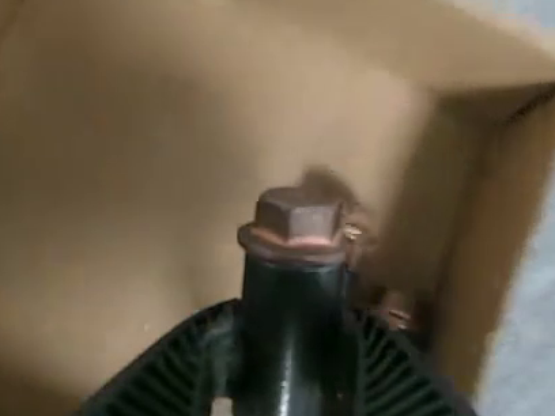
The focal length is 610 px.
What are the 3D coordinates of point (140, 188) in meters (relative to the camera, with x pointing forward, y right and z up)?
(0.191, -0.042, 0.006)

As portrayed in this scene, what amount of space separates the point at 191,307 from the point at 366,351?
0.285ft

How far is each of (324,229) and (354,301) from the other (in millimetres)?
83

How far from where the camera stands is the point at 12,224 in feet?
0.615

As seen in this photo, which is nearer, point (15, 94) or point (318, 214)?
point (318, 214)

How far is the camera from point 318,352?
11.3 centimetres

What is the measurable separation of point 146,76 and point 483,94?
10.5 cm

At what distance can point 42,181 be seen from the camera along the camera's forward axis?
0.624ft

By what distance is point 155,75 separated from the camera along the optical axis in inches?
7.76

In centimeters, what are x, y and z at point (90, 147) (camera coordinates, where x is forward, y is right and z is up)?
(19.2, -5.7, 1.9)

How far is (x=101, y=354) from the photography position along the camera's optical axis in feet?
0.594

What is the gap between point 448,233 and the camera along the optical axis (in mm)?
188

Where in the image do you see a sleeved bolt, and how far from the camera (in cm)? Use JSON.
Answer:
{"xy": [291, 269], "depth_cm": 10.5}

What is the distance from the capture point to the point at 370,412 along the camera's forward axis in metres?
0.093

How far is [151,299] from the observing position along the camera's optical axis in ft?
0.605

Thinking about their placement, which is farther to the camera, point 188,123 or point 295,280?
point 188,123

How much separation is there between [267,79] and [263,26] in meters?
0.017
